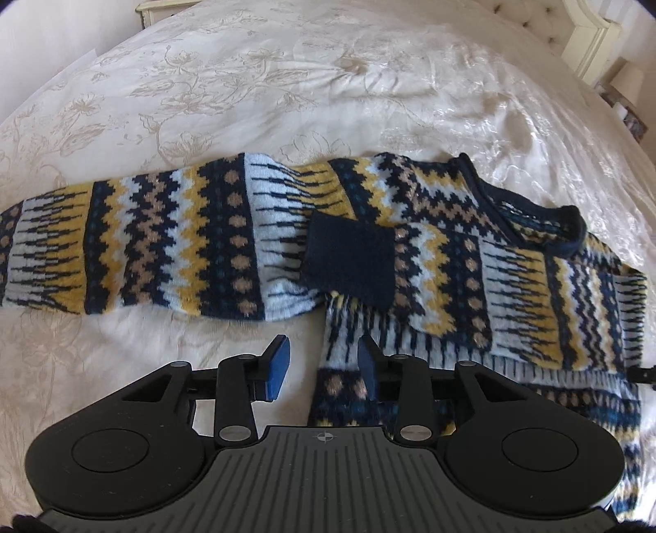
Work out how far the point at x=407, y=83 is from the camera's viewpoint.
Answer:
Close to 15.1 in.
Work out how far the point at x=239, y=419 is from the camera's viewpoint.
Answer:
Close to 2.6 in.
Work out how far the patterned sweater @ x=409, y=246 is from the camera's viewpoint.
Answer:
Close to 8.9 in.
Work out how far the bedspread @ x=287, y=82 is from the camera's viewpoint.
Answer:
Close to 12.9 in.
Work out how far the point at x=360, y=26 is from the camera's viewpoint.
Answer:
Close to 20.5 in.
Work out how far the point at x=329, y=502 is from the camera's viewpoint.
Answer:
Close to 1.6 in.
